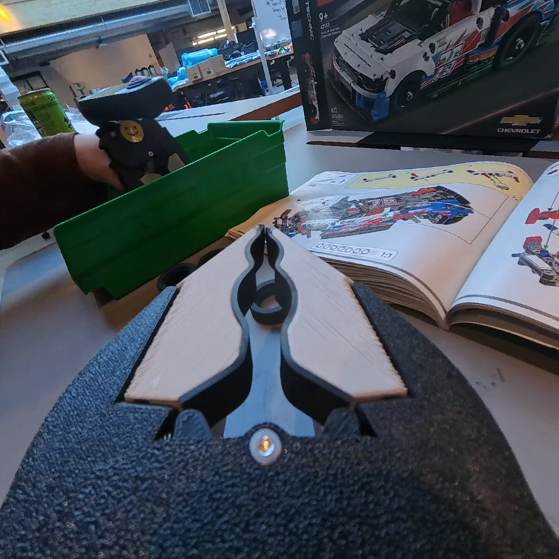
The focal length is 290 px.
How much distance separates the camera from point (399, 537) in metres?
0.045

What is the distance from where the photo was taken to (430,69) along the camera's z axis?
1.372 feet

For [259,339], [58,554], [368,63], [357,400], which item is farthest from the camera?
[368,63]

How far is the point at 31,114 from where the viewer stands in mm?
470

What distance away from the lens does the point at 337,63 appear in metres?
0.528

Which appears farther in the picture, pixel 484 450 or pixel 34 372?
pixel 34 372

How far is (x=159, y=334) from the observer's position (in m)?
0.079

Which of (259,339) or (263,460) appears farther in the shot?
(259,339)

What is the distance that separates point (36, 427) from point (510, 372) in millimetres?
319

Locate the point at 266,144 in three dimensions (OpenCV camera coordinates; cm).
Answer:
(-1.8, -16.9, 35.0)

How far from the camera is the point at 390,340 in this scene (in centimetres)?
8.0

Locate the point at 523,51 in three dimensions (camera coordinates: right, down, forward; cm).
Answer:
(28.3, -26.7, 33.4)

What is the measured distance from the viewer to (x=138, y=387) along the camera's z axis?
0.216 ft

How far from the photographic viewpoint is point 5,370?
0.278 meters

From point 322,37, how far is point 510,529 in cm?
68.2

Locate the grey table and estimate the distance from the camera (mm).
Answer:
(43,318), 332 mm

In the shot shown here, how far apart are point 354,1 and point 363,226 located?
433 millimetres

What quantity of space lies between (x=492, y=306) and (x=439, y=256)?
0.056 m

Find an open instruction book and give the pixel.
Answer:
[410, 250]
